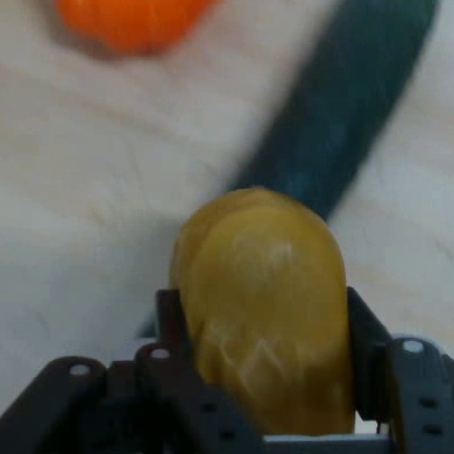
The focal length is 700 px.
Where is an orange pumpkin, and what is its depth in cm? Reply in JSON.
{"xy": [132, 8], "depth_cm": 27.5}
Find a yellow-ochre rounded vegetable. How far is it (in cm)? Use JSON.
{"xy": [257, 267], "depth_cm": 16.7}
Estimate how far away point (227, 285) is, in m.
0.167
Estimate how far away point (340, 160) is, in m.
0.264
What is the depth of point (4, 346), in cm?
28.1
